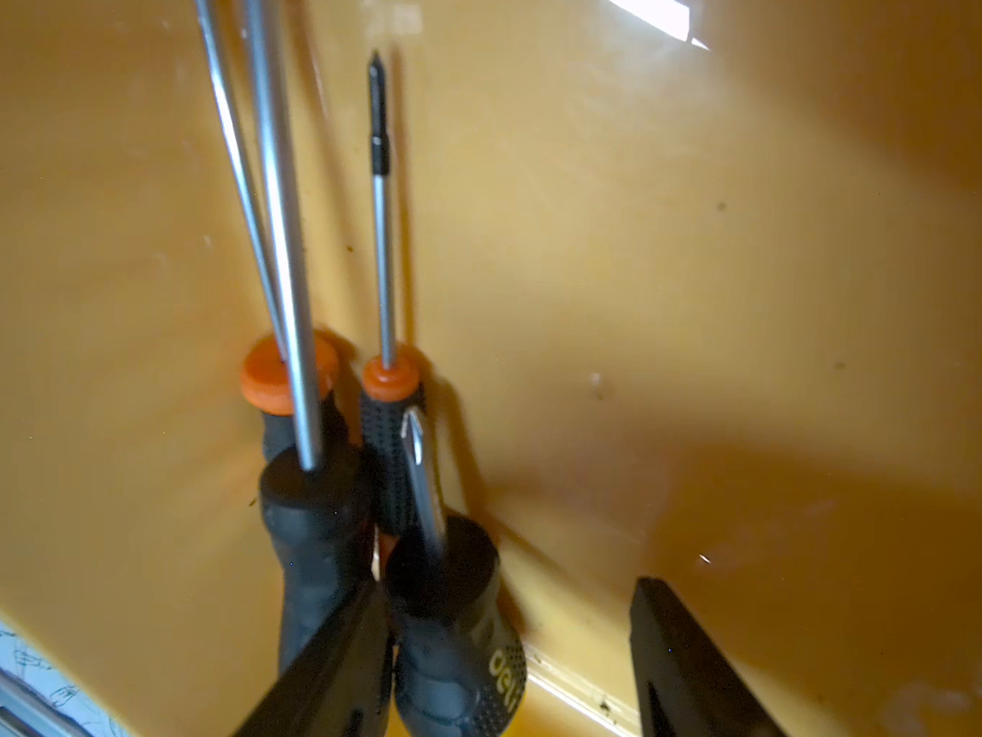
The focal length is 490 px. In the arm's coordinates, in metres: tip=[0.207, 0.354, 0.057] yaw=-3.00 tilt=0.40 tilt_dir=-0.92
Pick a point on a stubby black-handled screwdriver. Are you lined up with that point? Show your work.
Stubby black-handled screwdriver: at (457, 628)
Spot straight below the gripper: (524, 562)
Gap right in the image ≈ -0.011 m
Gap up in the image ≈ -0.006 m
Image right, in the arm's axes = (cos(yaw), sin(yaw)) = (cos(-3.00), sin(-3.00)) = (-0.990, -0.141)
Image up, in the arm's axes = (-sin(yaw), cos(yaw)) = (0.141, -0.990)
Move = gap right × image right + gap up × image up = -0.011 × (-0.990, -0.141) + (-0.006) × (0.141, -0.990) = (0.010, 0.007) m
Target = tip + move = (0.207, 0.354) + (0.010, 0.007) = (0.217, 0.361) m
Length of the move = √(0.010² + 0.007²) = 0.012 m
Lined up (within 0.02 m)? 0.012 < 0.02, so yes
